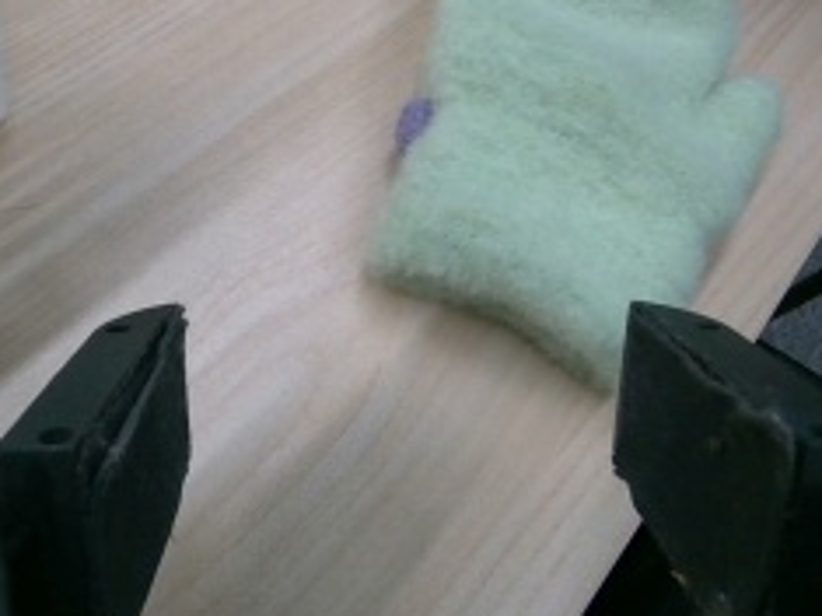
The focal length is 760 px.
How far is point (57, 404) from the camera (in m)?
0.072
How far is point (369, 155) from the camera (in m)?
0.162
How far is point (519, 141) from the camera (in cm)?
14.8
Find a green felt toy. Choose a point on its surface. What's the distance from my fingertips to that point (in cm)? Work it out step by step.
Where the fingertips would meet: pixel (411, 351), depth ≈ 11.4 cm
Green felt toy: pixel (585, 155), depth ≈ 14.9 cm
Ahead = object depth − fingertip depth = 14.9 − 11.4 = 3.5 cm
Right of the fingertips ≈ 3.8 cm
Down from the fingertips ≈ -3.6 cm
Total distance = √(ahead² + right² + down²) = √(3.5² + 3.8² + (-3.6)²) = 6.3 cm
